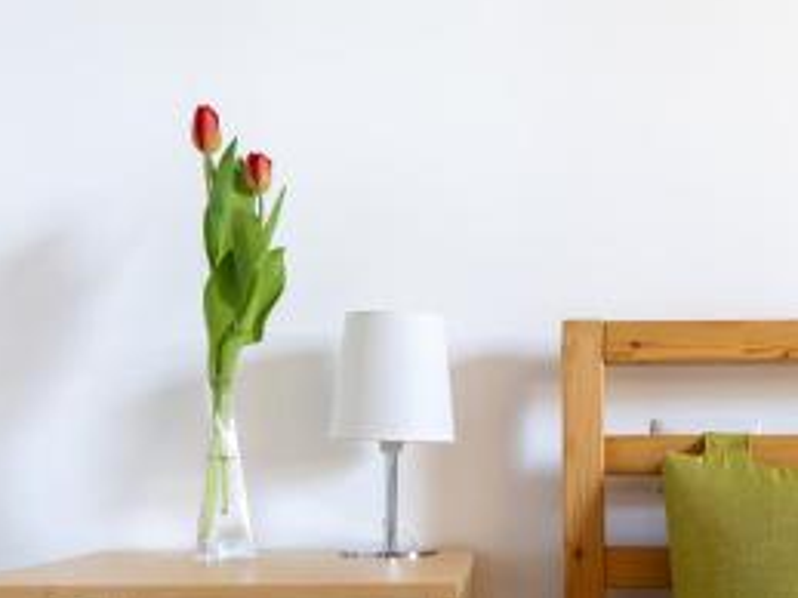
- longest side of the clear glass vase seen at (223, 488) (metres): 0.19
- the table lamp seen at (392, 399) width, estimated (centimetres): 13
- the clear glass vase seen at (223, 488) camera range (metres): 1.39
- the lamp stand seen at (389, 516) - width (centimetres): 10
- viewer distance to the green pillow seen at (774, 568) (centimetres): 129
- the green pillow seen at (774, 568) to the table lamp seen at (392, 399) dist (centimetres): 44
